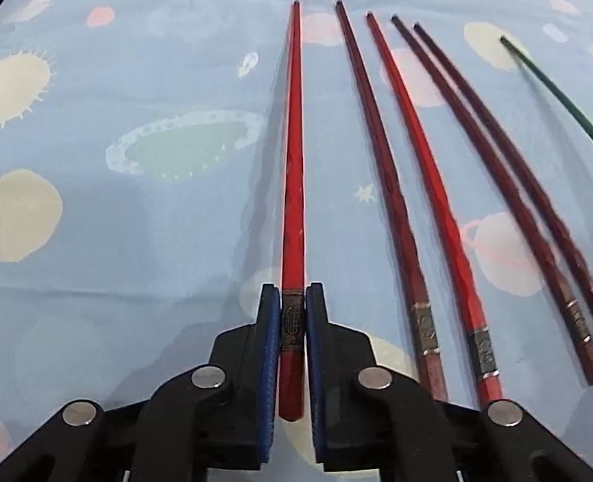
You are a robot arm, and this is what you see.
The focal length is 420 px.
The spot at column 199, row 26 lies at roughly 22.0 centimetres from the camera.
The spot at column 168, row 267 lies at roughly 15.5 centimetres from the camera.
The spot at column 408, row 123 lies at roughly 19.7 centimetres from the camera.
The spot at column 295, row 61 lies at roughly 20.8 centimetres from the camera.
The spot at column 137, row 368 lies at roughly 13.7 centimetres from the camera.
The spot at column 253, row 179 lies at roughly 17.6 centimetres from the camera.
